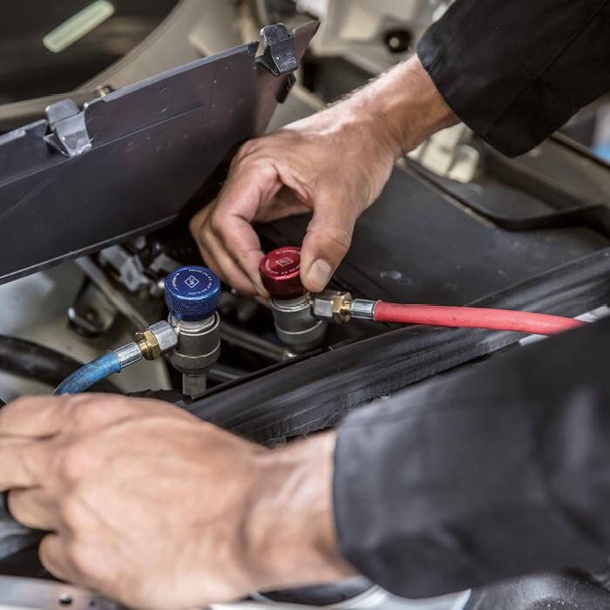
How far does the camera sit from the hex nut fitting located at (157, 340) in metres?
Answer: 0.806 meters
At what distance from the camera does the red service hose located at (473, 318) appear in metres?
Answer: 0.796 meters
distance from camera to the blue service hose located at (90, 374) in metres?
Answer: 0.773 meters
